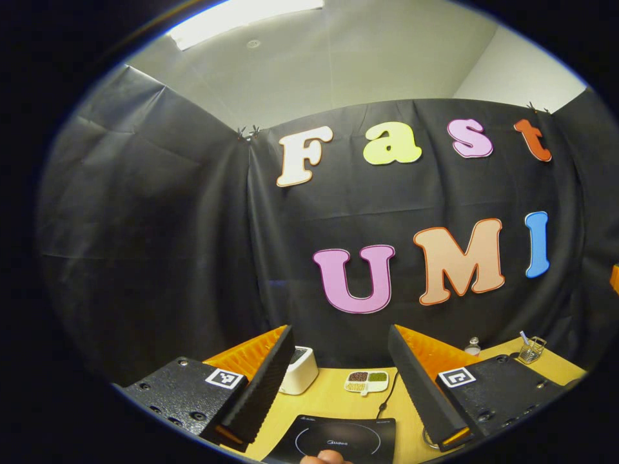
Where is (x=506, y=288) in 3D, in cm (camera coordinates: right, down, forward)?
(69.3, 23.5, 45.7)

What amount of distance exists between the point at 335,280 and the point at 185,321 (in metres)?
0.549

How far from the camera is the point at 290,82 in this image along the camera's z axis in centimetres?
109.7

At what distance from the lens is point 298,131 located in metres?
0.932

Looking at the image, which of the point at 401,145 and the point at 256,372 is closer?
the point at 256,372

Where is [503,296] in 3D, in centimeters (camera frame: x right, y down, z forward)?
(68.0, 27.0, 45.6)

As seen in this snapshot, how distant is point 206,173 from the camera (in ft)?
2.355

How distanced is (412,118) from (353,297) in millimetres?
904

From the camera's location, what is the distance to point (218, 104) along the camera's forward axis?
1209 mm

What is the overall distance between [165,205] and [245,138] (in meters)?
0.719

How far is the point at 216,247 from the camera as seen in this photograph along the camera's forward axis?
0.701m

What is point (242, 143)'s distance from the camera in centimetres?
99.1

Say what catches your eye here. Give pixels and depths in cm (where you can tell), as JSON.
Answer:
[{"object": "clear glass cup", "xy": [531, 350]}, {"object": "light wooden table", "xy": [329, 397]}, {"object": "flat black induction cooktop", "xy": [341, 440]}, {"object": "small white boxy machine", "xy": [301, 369], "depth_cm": 54.4}]

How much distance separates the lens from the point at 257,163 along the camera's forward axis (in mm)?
982

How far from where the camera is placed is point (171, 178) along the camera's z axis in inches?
21.86

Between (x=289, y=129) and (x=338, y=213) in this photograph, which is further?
(x=289, y=129)

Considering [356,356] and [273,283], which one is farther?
[273,283]

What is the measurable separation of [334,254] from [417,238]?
30.8 cm
